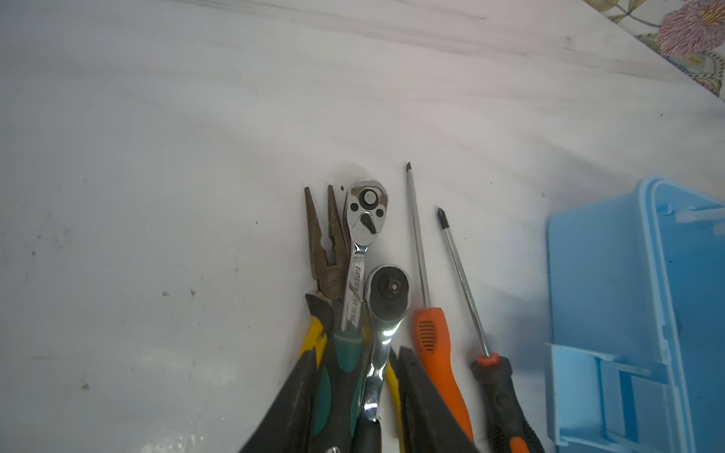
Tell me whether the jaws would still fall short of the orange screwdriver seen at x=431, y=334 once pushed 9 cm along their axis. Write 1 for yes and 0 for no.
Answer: 0
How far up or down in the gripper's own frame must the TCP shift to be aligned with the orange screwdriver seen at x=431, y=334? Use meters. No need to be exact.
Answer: The up/down move of the end effector in its own frame that lines it up with the orange screwdriver seen at x=431, y=334 is 0.04 m down.
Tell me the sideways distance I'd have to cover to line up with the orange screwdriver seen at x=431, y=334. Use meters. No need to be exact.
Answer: For the orange screwdriver seen at x=431, y=334: 0.05 m right.
